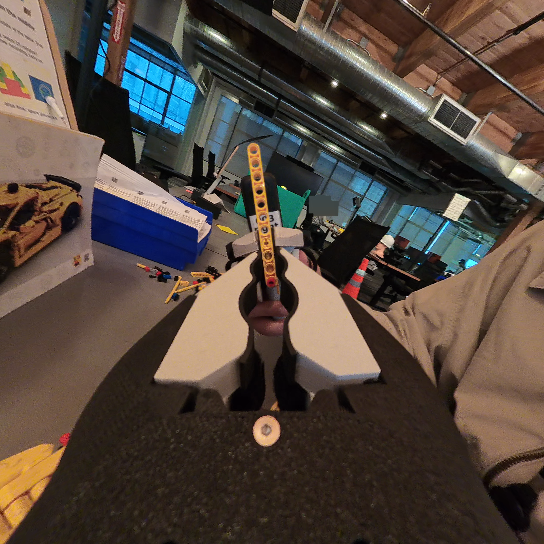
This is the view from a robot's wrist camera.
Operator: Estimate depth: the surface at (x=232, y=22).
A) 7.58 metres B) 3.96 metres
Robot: B) 3.96 metres
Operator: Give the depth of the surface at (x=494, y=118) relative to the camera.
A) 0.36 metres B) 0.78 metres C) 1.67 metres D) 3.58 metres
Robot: D) 3.58 metres
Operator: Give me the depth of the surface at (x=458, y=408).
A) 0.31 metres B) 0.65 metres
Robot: A) 0.31 metres
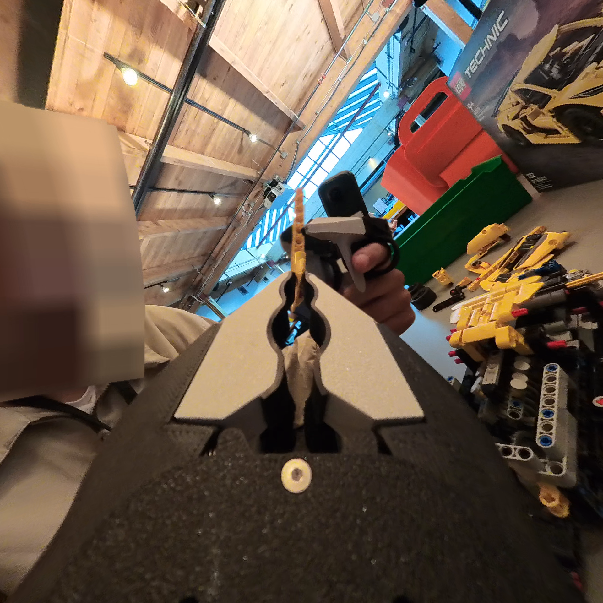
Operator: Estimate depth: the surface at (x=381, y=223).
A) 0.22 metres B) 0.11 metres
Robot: A) 0.22 metres
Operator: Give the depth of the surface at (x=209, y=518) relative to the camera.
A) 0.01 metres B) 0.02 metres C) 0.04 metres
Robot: C) 0.04 metres
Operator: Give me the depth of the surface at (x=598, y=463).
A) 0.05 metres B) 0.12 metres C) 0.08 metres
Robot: B) 0.12 metres
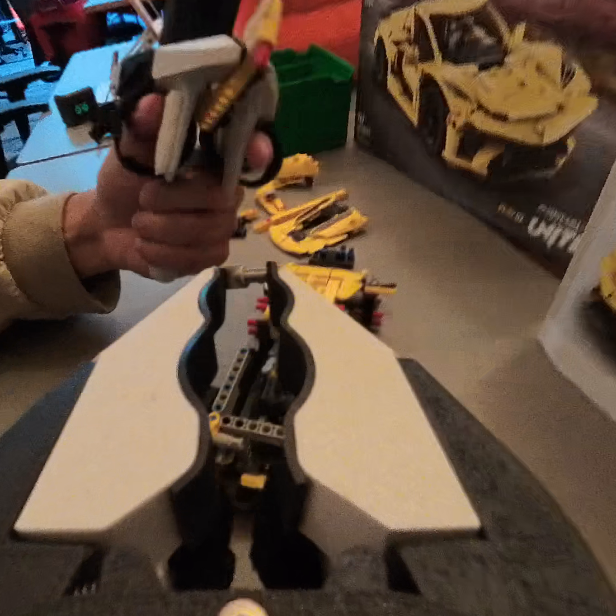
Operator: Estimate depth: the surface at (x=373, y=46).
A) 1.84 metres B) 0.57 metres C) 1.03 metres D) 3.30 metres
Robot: B) 0.57 metres
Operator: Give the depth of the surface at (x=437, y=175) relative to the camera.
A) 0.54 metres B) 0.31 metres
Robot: A) 0.54 metres
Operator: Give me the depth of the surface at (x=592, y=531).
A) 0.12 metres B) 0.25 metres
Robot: B) 0.25 metres
